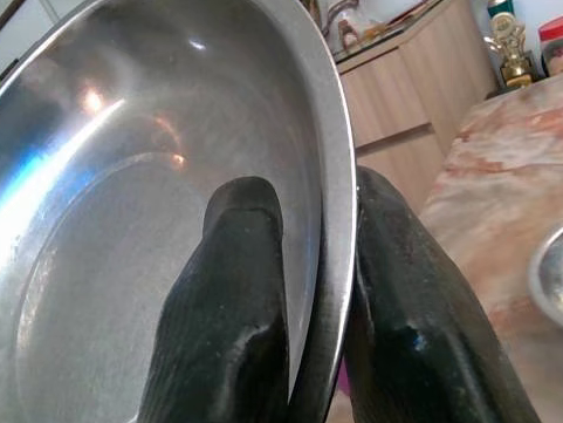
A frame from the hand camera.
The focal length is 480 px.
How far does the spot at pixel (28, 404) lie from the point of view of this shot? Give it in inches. Around 5.9 in.
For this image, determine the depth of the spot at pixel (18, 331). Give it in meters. Its depth is about 0.171 m.
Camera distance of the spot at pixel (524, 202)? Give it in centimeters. It's about 48.9 cm away.
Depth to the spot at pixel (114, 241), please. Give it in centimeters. Estimated at 15.8 cm.
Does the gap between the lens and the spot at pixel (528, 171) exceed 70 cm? No
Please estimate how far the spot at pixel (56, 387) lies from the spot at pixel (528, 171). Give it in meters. Straight line: 0.550 m.
